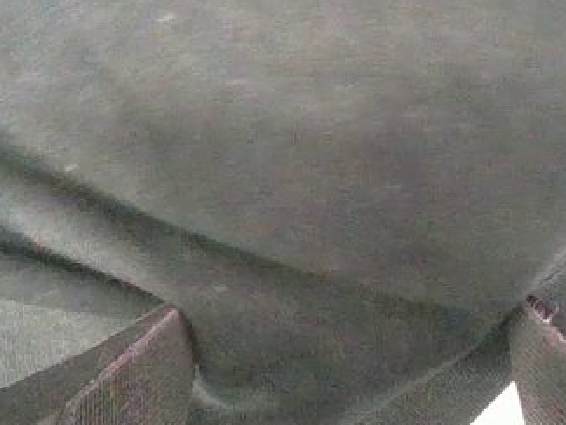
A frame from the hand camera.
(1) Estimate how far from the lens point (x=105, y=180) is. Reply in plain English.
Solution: Close to 133 mm.
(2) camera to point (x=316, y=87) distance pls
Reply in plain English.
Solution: Depth: 123 mm.
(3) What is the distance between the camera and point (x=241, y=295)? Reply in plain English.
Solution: Maybe 139 mm.
